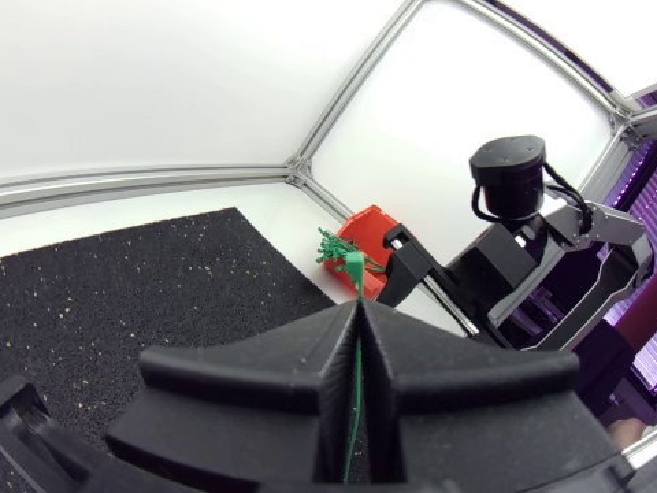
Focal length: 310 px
From the lens, point (148,51) is about 13 inches away.
The z-distance from the camera to point (263,178) is 32 inches.
The camera's distance to point (539,314) is greater than its distance to point (557,110) by 35 inches.
Checking point (616,204) against point (564,414), the one with less depth is point (564,414).
A straight line from point (539,314) to point (616,204) would be 53 inches long.
From the look of it, point (608,186) is 22 inches from the camera.
